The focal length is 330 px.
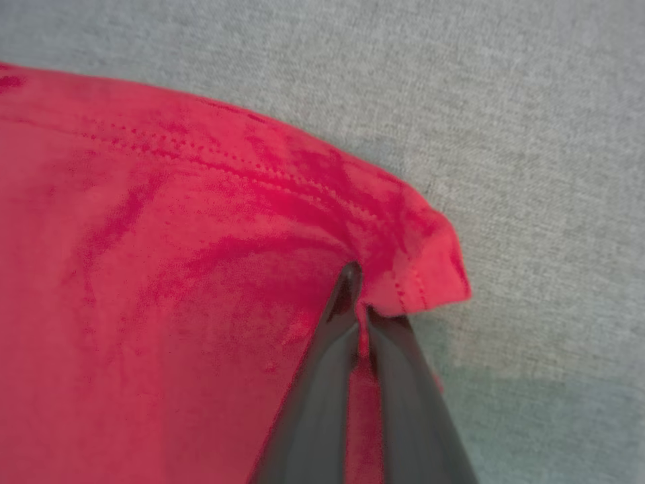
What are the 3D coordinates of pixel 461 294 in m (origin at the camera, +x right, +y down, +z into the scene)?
(0.038, 0.014, 0.087)

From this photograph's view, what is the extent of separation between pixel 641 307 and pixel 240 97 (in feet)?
0.420

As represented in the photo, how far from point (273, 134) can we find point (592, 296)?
100 mm

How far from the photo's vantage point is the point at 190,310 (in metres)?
0.098

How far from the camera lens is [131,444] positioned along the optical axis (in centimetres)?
9.7

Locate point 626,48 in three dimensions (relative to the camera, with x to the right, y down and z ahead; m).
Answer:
(0.085, -0.055, 0.082)

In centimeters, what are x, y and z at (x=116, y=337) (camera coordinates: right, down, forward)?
(-6.0, 2.8, 10.0)

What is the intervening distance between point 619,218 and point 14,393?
183mm

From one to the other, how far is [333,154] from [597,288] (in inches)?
3.23

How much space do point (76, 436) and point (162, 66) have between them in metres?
0.110

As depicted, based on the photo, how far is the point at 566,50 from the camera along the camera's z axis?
8.3 cm

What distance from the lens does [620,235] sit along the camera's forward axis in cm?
8.3

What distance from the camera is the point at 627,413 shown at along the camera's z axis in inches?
3.37

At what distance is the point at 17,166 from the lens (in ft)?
0.332

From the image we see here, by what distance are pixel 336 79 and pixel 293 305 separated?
0.064m

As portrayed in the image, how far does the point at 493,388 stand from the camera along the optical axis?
88 mm

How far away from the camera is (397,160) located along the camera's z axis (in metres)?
0.088

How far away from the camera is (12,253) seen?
0.331ft
